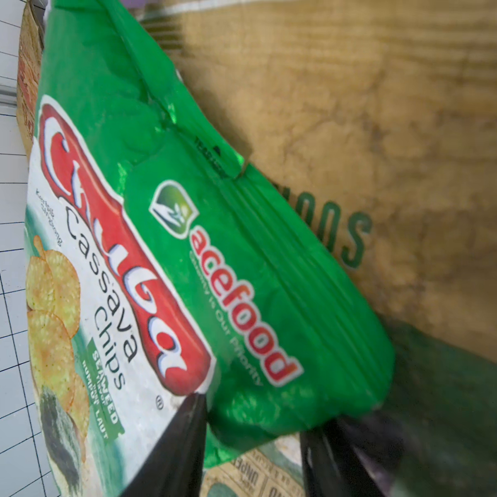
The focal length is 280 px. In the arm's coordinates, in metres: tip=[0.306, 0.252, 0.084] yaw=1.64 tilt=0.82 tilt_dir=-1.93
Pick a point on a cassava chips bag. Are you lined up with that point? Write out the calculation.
Cassava chips bag: pixel (187, 290)
Where the gripper would land, going straight down: (254, 407)
Gap right in the picture ≈ -0.015 m
Gap up in the picture ≈ 0.038 m
Picture right, in the arm's axes = (cos(yaw), sin(yaw)) = (cos(1.64), sin(1.64)) = (-0.069, 0.998)
Picture up, in the arm's axes = (-sin(yaw), cos(yaw)) = (-0.998, -0.069)
Move = gap right × picture right + gap up × picture up = -0.015 × (-0.069, 0.998) + 0.038 × (-0.998, -0.069) = (-0.037, -0.018) m
Target = tip + move = (0.306, 0.252) + (-0.037, -0.018) = (0.269, 0.234) m
Distance to move = √((-0.037)² + (-0.018)²) = 0.041 m
Lined up (within 0.02 m)? 0.041 ≥ 0.02, so no
